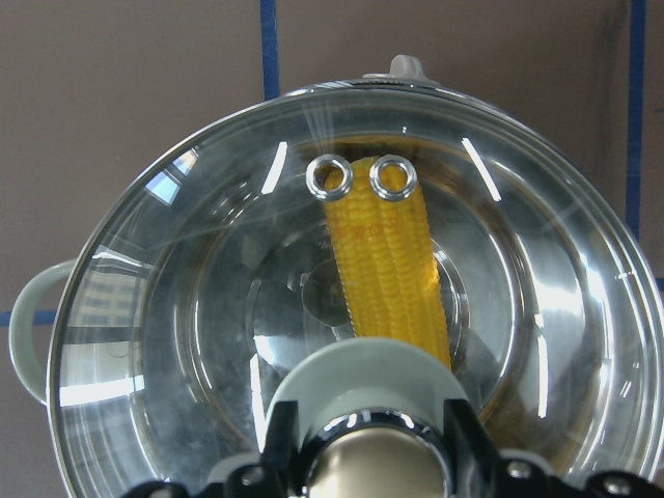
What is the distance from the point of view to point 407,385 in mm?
156

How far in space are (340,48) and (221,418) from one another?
0.781 ft

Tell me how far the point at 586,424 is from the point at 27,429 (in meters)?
0.350

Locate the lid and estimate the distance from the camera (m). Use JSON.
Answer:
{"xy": [186, 311], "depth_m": 0.262}

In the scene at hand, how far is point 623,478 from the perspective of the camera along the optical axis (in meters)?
0.102

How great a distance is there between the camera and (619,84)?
12.49 inches

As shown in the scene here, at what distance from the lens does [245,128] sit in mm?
190

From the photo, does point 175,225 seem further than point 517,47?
No

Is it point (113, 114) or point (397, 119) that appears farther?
point (113, 114)

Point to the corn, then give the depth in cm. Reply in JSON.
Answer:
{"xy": [389, 270], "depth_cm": 23.0}

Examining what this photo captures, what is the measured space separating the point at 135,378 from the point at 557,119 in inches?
11.74

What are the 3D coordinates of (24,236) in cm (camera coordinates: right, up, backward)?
(-20.7, 0.6, -31.4)

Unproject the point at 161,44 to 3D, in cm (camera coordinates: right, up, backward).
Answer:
(-11.2, 12.8, -30.4)

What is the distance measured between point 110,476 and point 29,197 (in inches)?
7.95

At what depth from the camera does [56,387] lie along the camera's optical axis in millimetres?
194

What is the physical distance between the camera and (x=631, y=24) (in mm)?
313

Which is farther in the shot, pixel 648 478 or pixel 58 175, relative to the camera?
pixel 58 175

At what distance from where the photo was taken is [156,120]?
1.014ft

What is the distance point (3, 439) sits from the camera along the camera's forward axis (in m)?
0.331
